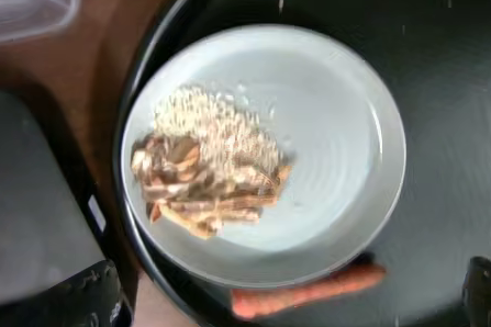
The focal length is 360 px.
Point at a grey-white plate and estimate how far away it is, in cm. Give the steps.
Location: (290, 75)
Edge pixels: (122, 156), (404, 156)
Apparent size = 404 - 122 = 282 px
Physical size: about 18.7 cm
Distance = focal length * physical size / apparent size = 360 * 18.7 / 282 = 23.9 cm
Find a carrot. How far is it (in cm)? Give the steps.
Location: (254, 302)
Edge pixels: (232, 306), (383, 276)
Apparent size = sqrt((383 - 232)^2 + (306 - 276)^2) = 154 px
Physical size: about 12.6 cm
Distance = focal length * physical size / apparent size = 360 * 12.6 / 154 = 29.5 cm
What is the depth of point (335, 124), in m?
0.248
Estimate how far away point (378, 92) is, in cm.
23.5
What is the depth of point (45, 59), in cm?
20.9
